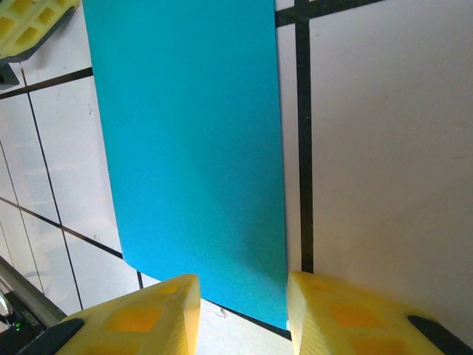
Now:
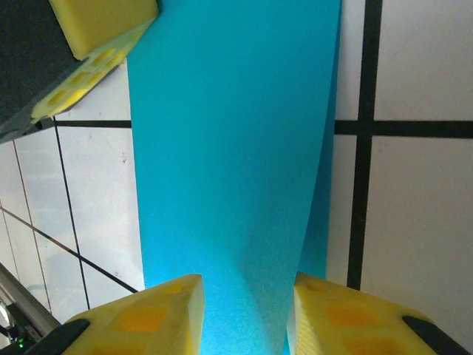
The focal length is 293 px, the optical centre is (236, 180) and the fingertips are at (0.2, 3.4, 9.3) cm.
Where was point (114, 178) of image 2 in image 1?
[83, 134]
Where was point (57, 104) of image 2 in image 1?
[5, 39]
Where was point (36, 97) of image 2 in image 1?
out of view
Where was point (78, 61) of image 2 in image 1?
out of view
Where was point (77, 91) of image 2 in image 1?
[29, 28]
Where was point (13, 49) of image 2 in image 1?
out of view
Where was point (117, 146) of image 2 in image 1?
[82, 98]
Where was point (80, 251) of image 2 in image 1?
[62, 221]
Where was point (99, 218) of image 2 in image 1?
[74, 181]
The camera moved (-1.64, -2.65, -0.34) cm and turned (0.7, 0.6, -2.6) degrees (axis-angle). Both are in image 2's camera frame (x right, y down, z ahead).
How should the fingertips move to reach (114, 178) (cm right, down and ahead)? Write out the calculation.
Same point in image 1: (83, 134)
Lens distortion: small
Corrected for the turn = (83, 134) rotated by (-0.7, -0.6, 2.6) degrees = (82, 130)
Parallax in y = 130 - 178 = -48 px
Pixels from centre = 130 - 180 = -50 px
Depth = (focal length × move down - pixels from centre × move ahead) / parallax = (293 × (-2.65) - (-50) × (-0.34)) / (-48) = (-776.45 - 17) / (-48) = -793.45 / (-48) = 16.5 cm
Right of the camera = (x - centre x) × depth / focal length = (114 - 236) × 16.5 / 293 = -6.9 cm
Down from the camera = (y - centre y) × depth / focal length = (178 - 180) × 16.5 / 293 = -0.1 cm
From the fingertips = (right, down, depth) - fingertips = (-6.9, -0.1, 16.5) - (0.2, 3.4, 9.3) = (-7.1, -3.5, 7.2) cm
Would the fingertips close on that exact spot? no
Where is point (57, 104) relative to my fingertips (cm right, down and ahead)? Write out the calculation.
Same point in image 1: (5, 39)
Lens distortion: small
Corrected for the turn = (5, 39) rotated by (-0.7, -0.6, 2.6) degrees = (8, 32)
Parallax in y = 32 - 104 = -72 px
Pixels from centre = 32 - 180 = -148 px
Depth = (focal length × move down - pixels from centre × move ahead) / parallax = (293 × (-2.65) - (-148) × (-0.34)) / (-72) = (-776.45 - 50.32) / (-72) = -826.77 / (-72) = 11.5 cm
Right of the camera = (x - centre x) × depth / focal length = (57 - 236) × 11.5 / 293 = -7.0 cm
Down from the camera = (y - centre y) × depth / focal length = (104 - 180) × 11.5 / 293 = -3.0 cm
From the fingertips = (right, down, depth) - fingertips = (-7.0, -3.0, 11.5) - (0.2, 3.4, 9.3) = (-7.2, -6.4, 2.2) cm
Would the fingertips close on that exact spot? no
